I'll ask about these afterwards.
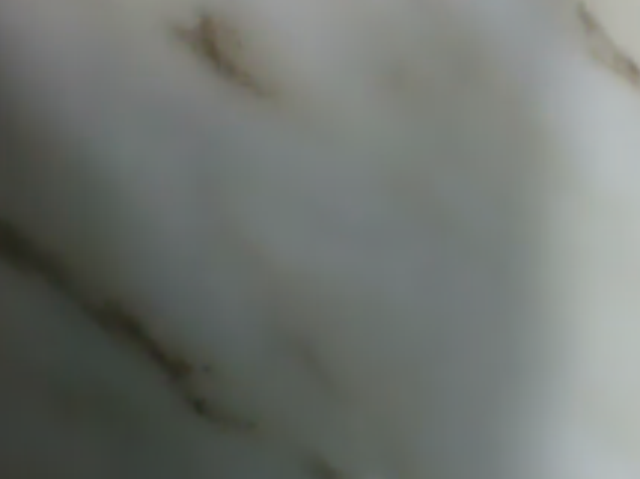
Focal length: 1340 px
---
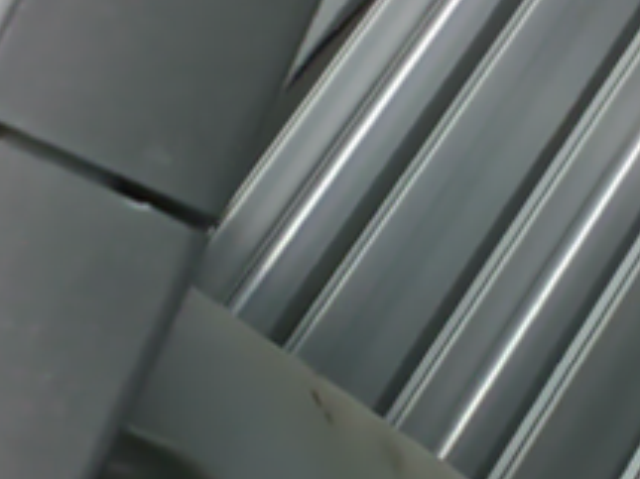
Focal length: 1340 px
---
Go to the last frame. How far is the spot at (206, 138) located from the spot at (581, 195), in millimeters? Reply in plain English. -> Estimated: 331 millimetres.
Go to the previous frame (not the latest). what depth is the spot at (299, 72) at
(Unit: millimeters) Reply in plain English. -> Estimated at 451 millimetres.
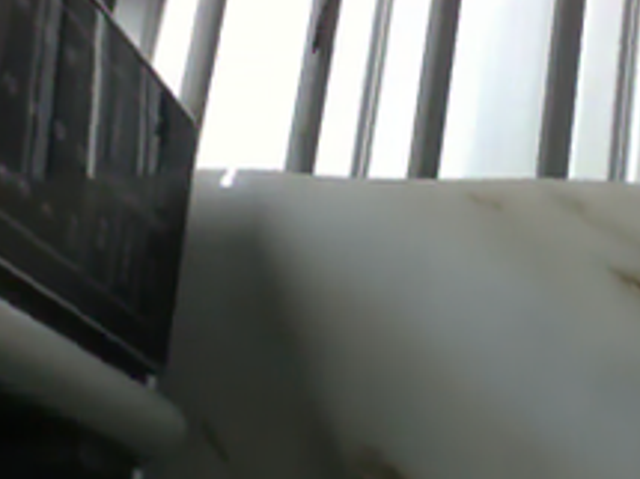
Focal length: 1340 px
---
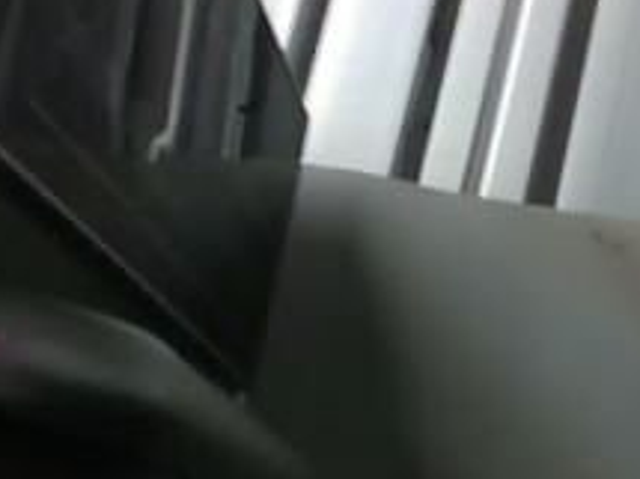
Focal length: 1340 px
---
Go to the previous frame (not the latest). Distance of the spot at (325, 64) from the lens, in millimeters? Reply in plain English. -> Looks like 440 millimetres.
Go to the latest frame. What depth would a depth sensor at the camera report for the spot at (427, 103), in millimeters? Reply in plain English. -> Depth: 397 millimetres.
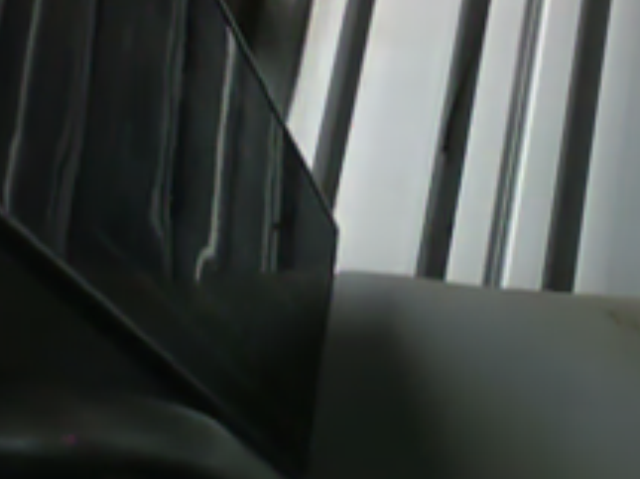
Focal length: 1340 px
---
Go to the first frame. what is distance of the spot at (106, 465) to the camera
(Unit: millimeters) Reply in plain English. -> That's 446 millimetres.
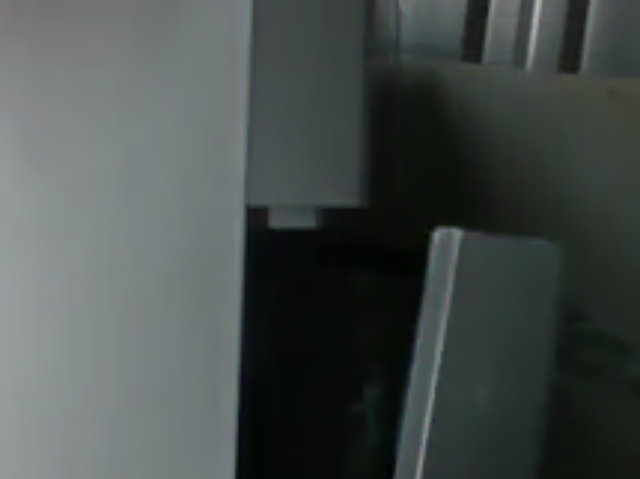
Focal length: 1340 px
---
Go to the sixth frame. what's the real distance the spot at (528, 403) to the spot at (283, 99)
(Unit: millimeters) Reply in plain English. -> Close to 79 millimetres.
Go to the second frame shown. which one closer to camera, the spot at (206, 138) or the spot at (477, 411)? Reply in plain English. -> It looks like the spot at (206, 138) is nearer.
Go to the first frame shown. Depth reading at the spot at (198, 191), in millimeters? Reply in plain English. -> Depth: 450 millimetres.
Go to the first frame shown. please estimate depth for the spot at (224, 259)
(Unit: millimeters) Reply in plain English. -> It's 448 millimetres away.
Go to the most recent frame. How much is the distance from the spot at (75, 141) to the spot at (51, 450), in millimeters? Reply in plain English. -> Just about 63 millimetres.
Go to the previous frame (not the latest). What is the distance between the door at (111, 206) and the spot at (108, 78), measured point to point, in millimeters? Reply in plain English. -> I get 22 millimetres.
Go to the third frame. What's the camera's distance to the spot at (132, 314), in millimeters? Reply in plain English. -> Looks like 359 millimetres.
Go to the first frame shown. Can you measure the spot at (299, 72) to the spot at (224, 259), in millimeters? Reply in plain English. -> ~68 millimetres
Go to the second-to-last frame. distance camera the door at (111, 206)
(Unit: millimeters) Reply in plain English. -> Close to 228 millimetres.
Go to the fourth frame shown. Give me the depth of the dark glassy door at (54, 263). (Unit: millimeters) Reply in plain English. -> It's 203 millimetres away.
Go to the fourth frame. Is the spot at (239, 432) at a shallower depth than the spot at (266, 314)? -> Yes.
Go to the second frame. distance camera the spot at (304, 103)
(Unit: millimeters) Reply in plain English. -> Looks like 414 millimetres.
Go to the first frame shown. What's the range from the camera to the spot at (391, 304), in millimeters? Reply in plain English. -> I'd say 444 millimetres.
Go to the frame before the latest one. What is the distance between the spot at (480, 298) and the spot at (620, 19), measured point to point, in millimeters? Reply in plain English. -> That's roughly 108 millimetres.
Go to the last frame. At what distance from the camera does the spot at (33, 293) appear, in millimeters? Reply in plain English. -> 277 millimetres, roughly.
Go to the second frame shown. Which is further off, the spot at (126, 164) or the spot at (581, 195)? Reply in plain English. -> The spot at (581, 195) is further away.
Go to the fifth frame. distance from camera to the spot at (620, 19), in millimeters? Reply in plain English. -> 440 millimetres, roughly.
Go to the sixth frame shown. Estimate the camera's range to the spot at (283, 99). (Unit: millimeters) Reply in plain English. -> Around 274 millimetres.
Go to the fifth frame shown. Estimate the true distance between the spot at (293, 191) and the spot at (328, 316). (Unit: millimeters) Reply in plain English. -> It comes to 78 millimetres.
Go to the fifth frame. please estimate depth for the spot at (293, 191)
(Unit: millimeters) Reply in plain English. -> Its depth is about 351 millimetres.
